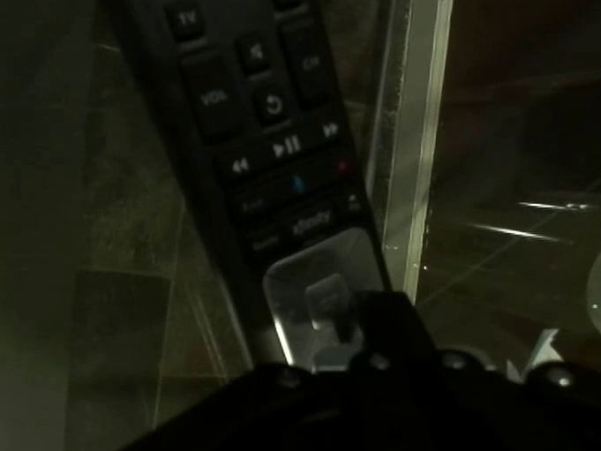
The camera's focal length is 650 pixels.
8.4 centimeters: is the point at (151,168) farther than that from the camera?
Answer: yep
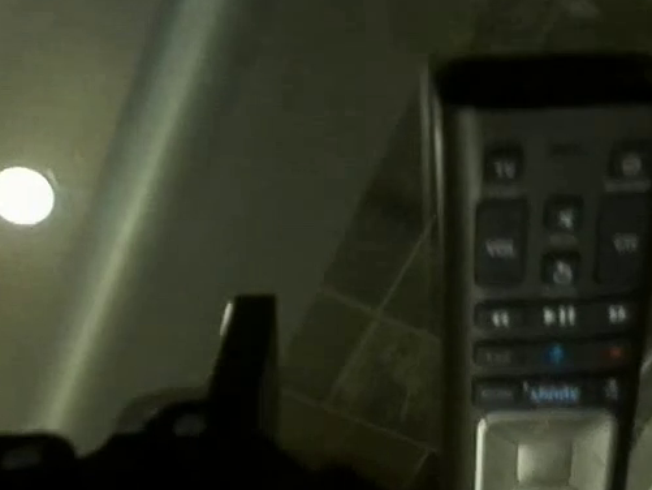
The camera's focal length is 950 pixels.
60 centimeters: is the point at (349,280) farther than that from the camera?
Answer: nope
